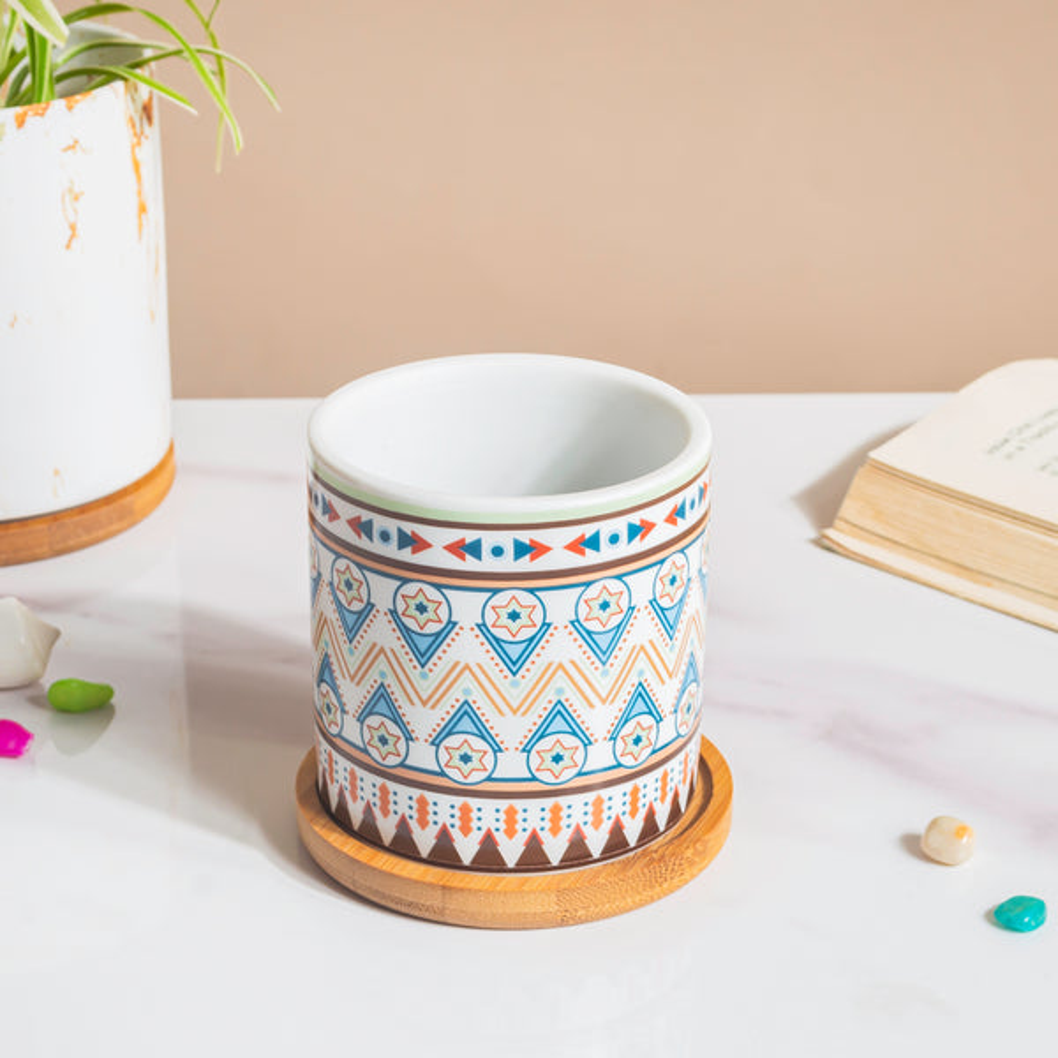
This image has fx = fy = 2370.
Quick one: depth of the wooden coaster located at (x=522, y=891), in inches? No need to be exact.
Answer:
18
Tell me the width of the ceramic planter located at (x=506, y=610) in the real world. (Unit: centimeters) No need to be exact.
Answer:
7
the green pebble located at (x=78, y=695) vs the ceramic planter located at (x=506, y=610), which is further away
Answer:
green pebble
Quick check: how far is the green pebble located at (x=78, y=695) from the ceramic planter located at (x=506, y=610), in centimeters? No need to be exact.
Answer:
14
